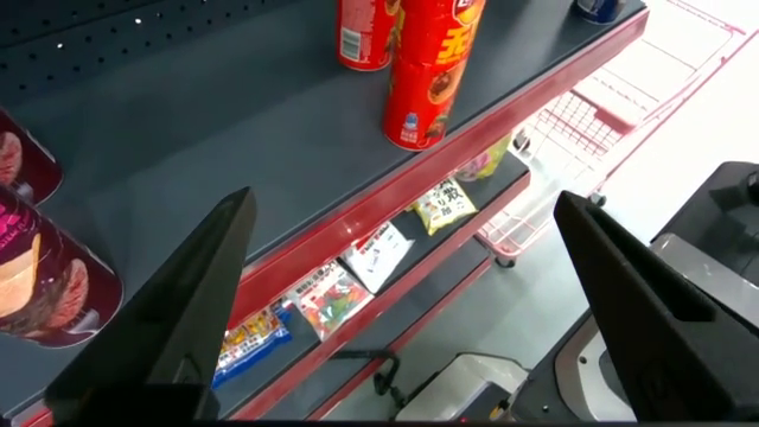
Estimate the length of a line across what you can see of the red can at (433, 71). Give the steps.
True span ≈ 5.9 cm
Opposite edges: (394, 59), (459, 79)
Apparent span = √((459 - 394)² + (79 - 59)²) = 68 px
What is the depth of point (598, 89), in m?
0.797
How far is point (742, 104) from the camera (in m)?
1.909
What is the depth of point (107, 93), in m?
0.403
